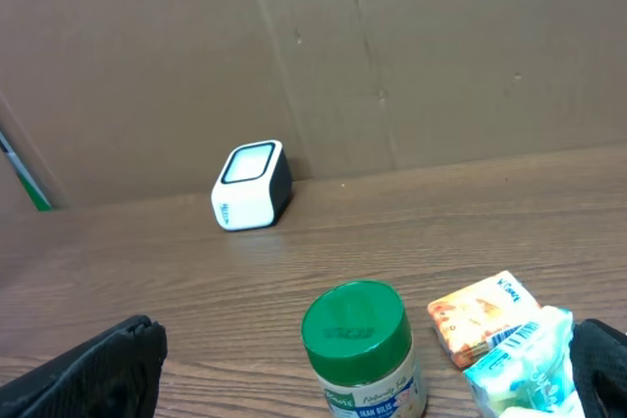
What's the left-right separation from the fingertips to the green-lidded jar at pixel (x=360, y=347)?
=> left: 0.9 cm
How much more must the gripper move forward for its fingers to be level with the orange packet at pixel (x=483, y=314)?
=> 16.7 cm
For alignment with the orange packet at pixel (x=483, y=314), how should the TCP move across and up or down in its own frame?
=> right: 7.9 cm, down: 14.1 cm
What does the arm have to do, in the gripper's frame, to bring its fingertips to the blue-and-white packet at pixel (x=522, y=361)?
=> right: 8.5 cm, down: 12.0 cm, forward: 10.4 cm
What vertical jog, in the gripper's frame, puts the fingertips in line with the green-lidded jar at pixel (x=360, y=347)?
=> down: 10.6 cm
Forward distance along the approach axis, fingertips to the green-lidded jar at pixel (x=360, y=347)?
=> 10.1 cm
